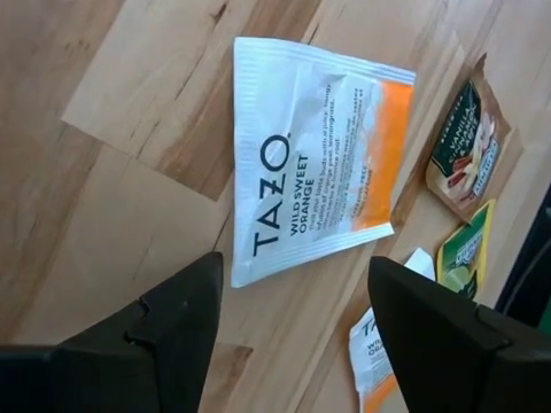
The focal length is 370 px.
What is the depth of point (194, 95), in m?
0.089
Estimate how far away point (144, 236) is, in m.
0.091
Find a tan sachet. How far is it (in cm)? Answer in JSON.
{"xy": [466, 149], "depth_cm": 18.7}
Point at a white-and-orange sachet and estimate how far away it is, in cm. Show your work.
Pixel: (313, 155)
Edges: (321, 256), (324, 51)
Apparent size = sqrt((324 - 321)**2 + (256 - 51)**2) = 205 px
Physical size ~ 6.8 cm
Depth = focal length * physical size / apparent size = 370 * 6.8 / 205 = 12.3 cm
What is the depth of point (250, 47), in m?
0.094
